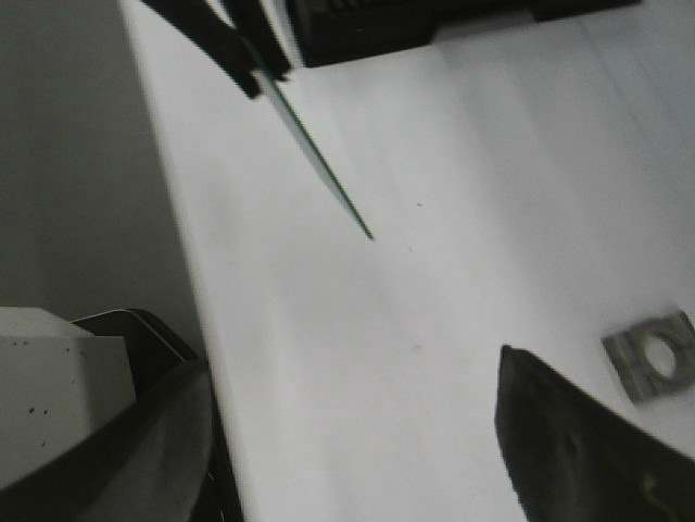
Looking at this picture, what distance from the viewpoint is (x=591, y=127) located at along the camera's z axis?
0.369 m

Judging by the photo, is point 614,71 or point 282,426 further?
point 614,71

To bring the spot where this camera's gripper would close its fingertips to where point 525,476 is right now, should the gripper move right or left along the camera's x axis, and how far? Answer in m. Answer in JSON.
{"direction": "right", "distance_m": 0.031}

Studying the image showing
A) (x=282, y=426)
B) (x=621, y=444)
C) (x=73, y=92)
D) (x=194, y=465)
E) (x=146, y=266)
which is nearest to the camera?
(x=621, y=444)

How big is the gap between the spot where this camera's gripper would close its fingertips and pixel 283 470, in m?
0.182

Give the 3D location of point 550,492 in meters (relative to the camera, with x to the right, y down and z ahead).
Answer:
(0.035, 0.041, 0.091)

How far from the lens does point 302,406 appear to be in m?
0.287

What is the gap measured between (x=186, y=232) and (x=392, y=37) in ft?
0.636

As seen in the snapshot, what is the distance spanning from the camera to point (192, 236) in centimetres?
31.5

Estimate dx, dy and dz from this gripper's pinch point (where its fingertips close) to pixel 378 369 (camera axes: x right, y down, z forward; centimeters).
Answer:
(1.6, 3.5, 18.2)

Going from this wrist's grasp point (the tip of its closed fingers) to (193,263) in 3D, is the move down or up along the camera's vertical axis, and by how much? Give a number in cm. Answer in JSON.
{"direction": "up", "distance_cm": 2.3}

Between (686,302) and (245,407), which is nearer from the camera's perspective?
(245,407)

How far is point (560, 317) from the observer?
319 millimetres

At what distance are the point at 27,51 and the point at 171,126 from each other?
1.174 meters

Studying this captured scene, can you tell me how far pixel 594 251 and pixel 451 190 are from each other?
96 millimetres

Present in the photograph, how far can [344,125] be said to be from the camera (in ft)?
1.155

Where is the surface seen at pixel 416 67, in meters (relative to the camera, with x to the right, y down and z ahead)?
(0.050, -0.126, 0.373)

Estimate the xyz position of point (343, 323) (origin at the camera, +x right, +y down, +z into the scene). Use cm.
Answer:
(0.0, 4.3, 30.5)

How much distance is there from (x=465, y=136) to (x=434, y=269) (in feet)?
0.320

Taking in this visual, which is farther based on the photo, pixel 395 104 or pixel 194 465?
pixel 395 104

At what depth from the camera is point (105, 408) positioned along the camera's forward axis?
0.732 m

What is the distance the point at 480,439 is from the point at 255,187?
0.194 m

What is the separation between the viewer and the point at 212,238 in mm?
316

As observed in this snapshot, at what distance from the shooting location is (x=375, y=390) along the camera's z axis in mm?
294

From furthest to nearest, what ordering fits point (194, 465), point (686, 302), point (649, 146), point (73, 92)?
point (73, 92) → point (649, 146) → point (686, 302) → point (194, 465)

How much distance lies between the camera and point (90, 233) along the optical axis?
111.0 centimetres
